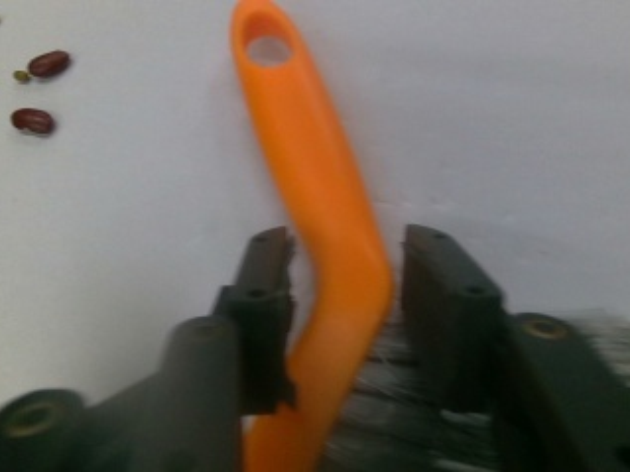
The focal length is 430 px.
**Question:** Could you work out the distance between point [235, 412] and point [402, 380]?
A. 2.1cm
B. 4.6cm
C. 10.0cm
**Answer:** B. 4.6cm

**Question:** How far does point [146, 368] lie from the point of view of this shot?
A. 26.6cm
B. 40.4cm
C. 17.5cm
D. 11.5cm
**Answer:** D. 11.5cm

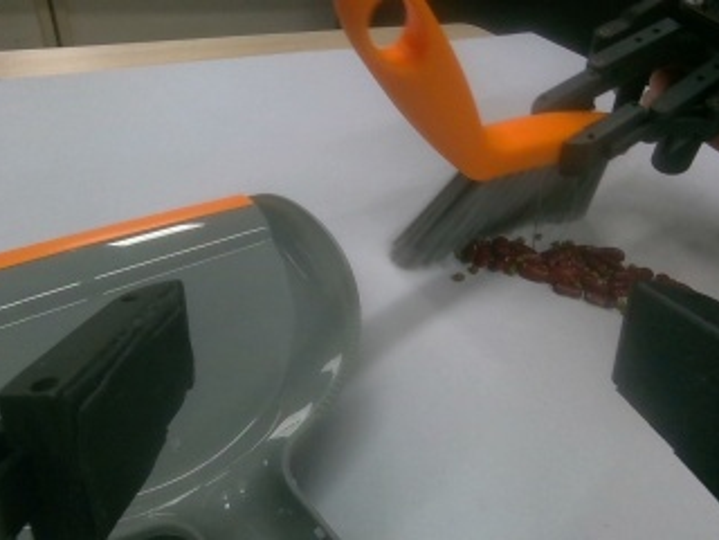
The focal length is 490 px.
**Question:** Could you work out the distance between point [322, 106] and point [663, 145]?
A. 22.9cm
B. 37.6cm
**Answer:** A. 22.9cm

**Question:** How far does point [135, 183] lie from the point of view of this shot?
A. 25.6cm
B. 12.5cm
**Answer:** A. 25.6cm

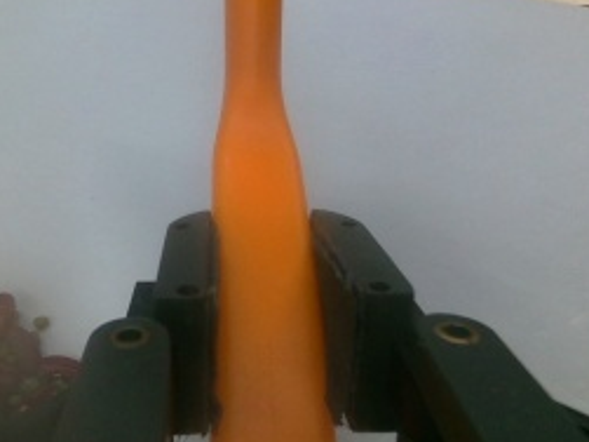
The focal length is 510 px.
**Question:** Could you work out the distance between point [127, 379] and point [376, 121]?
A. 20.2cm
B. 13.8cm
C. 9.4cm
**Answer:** A. 20.2cm

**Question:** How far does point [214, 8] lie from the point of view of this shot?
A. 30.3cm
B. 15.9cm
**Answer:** A. 30.3cm

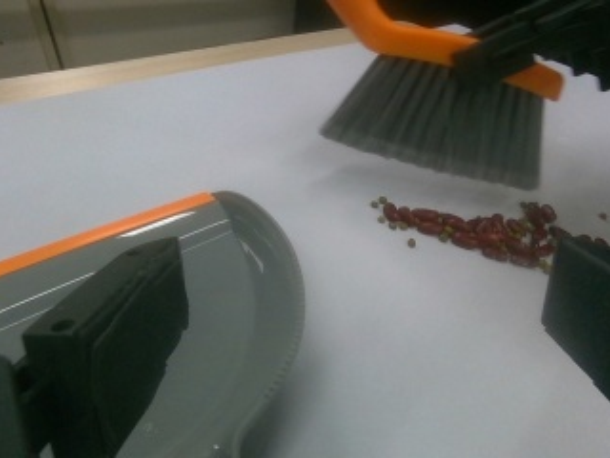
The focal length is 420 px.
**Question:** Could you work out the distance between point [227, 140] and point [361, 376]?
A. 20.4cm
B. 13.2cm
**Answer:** A. 20.4cm

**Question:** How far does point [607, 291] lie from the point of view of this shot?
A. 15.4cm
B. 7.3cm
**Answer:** B. 7.3cm

